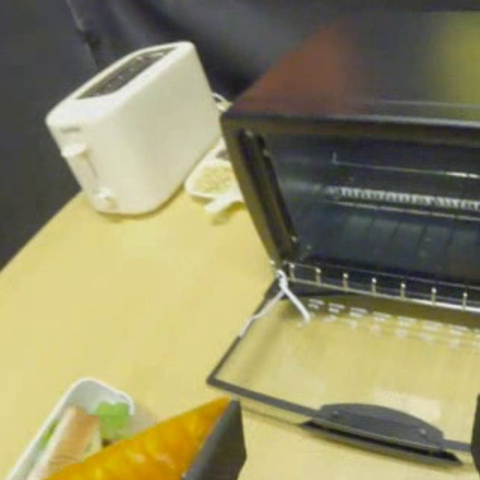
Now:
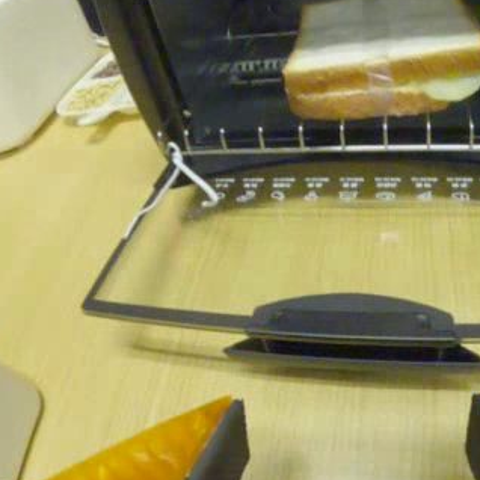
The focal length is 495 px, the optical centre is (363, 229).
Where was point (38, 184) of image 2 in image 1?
[167, 253]
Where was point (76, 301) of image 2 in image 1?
[200, 373]
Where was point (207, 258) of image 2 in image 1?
[296, 352]
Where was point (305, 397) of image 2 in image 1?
[350, 461]
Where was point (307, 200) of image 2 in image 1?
[374, 324]
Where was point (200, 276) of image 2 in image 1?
[289, 367]
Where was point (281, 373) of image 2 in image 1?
[334, 442]
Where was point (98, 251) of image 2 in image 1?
[218, 334]
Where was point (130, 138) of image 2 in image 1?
[248, 225]
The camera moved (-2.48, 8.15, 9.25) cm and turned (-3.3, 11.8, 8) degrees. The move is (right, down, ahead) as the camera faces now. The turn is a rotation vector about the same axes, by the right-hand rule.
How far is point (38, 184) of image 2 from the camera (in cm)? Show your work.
In image 1: (167, 253)
Lens distortion: too large to triangulate
Depth ≈ 35.2 cm
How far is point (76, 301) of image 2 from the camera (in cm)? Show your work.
In image 1: (200, 373)
Lens distortion: too large to triangulate
Depth ≈ 25.9 cm
